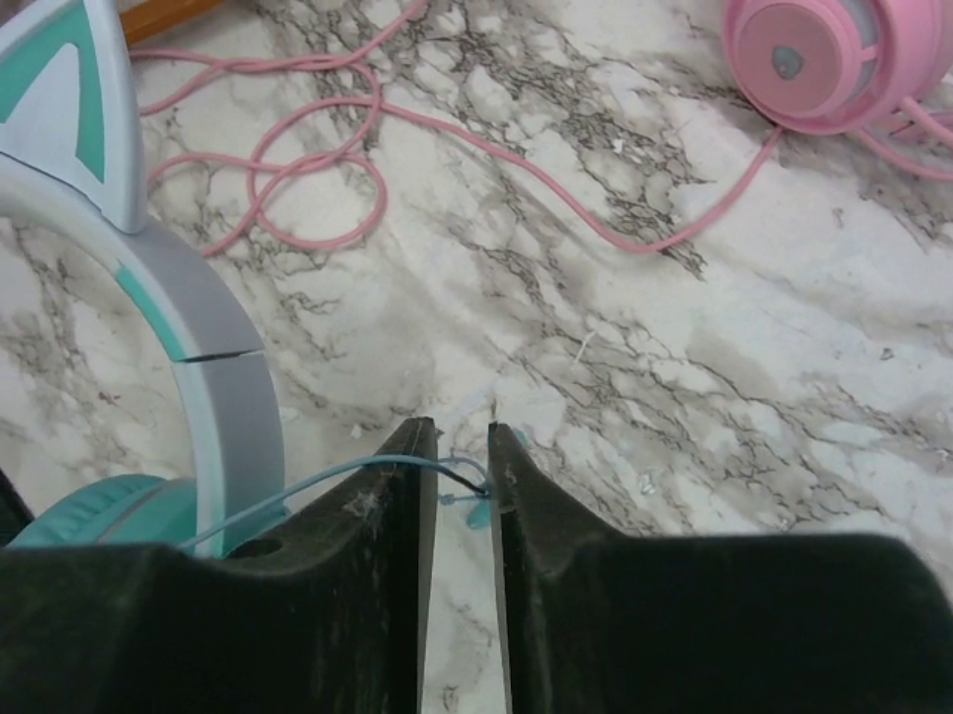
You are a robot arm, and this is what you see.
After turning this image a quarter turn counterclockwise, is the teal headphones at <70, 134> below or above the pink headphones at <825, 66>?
Below
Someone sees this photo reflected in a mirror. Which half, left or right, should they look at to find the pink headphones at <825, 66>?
Left
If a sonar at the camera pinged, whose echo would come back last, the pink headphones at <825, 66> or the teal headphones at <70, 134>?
The pink headphones
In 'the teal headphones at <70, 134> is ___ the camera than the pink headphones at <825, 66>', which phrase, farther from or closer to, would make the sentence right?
Closer to
